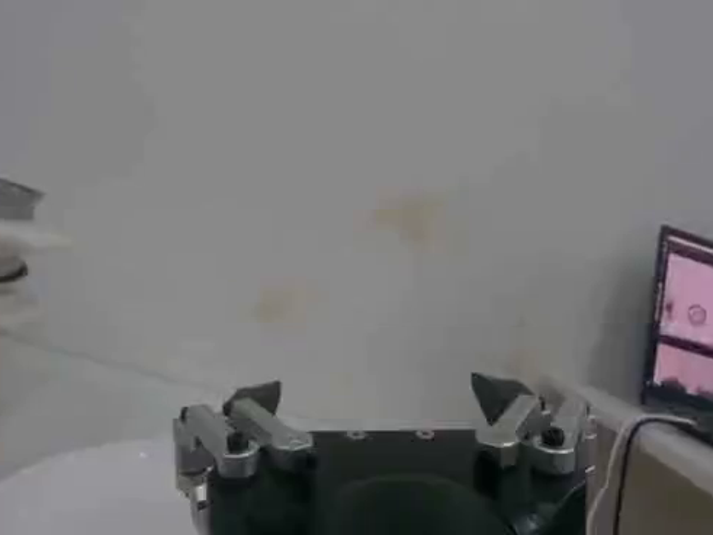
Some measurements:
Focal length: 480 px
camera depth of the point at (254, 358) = 67.9 centimetres
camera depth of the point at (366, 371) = 69.3 centimetres
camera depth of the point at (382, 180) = 67.6 centimetres
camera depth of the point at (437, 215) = 68.6 centimetres
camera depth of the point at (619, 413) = 54.8 centimetres
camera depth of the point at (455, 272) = 69.4 centimetres
